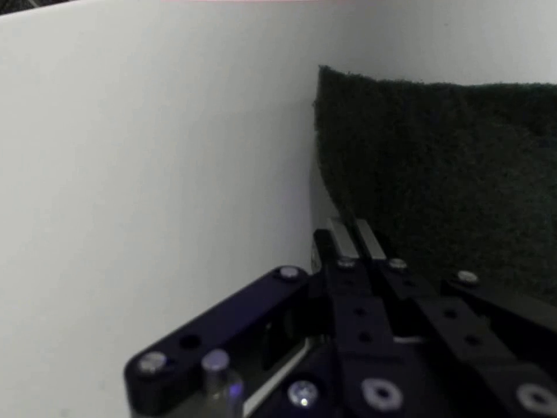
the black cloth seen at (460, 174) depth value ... 7.1 in
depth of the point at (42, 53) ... 7.1 in
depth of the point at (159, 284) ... 7.0 in
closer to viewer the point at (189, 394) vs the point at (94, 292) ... The point at (189, 394)
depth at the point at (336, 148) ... 7.0 in
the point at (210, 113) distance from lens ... 7.1 in
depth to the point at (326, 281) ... 4.7 in
